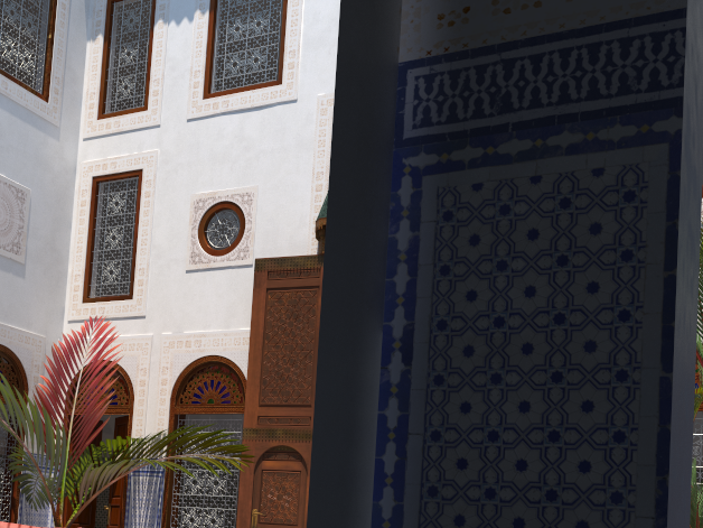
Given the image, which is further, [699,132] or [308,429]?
[308,429]

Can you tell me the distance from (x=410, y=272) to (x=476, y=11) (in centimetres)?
28

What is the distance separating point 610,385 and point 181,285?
620 centimetres

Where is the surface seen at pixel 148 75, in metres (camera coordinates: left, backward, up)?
(1.51, -7.61, 1.37)

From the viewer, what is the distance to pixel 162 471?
21.7ft

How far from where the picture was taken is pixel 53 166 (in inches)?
293

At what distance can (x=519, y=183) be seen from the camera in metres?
1.05

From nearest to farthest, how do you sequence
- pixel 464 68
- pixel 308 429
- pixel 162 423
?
pixel 464 68 < pixel 308 429 < pixel 162 423

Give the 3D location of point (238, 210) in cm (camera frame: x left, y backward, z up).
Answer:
(78, -694, 36)

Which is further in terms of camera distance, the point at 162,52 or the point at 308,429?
the point at 162,52

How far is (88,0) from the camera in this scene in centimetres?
805

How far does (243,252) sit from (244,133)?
849 mm

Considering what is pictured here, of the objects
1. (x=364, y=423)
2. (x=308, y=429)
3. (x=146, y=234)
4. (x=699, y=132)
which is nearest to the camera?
(x=699, y=132)

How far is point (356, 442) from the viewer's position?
0.99 m

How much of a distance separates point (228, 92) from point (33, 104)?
56.5 inches

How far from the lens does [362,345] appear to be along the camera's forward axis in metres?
1.02

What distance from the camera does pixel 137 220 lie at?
24.0 ft

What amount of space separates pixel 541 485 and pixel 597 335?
15 cm

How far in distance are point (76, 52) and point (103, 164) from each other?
3.01 ft

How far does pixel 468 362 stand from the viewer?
3.33 feet

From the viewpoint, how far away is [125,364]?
22.9 feet

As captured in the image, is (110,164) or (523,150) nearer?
(523,150)

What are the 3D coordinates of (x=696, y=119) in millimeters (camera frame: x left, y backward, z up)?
(-300, -930, 120)
